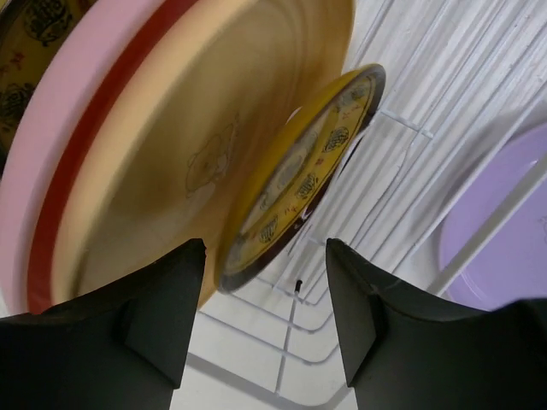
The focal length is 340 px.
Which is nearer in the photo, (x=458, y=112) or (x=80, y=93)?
(x=80, y=93)

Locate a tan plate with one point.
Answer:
(172, 145)

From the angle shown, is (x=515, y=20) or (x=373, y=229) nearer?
(x=515, y=20)

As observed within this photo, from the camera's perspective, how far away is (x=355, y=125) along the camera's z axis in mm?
205

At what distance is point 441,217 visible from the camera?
26.7 cm

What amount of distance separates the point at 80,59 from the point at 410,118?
0.722 ft

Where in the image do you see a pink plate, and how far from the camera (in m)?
(47, 128), 0.078 m

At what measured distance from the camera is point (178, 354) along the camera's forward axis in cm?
11.3

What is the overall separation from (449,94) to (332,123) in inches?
3.90

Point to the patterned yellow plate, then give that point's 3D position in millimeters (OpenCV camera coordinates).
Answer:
[299, 183], at (15, -17, 210)

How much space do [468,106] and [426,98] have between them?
29mm

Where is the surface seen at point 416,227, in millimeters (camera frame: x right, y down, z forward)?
(116, 15, 274)

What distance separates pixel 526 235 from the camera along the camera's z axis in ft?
0.850

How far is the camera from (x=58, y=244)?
89mm

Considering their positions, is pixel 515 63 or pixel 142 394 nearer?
pixel 142 394

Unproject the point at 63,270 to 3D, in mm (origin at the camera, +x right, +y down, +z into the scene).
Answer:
(-59, 17, 91)

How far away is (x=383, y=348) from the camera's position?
2.81 inches

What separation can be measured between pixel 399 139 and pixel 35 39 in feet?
0.739

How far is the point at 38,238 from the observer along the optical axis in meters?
0.087

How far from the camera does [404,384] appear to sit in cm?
6.6
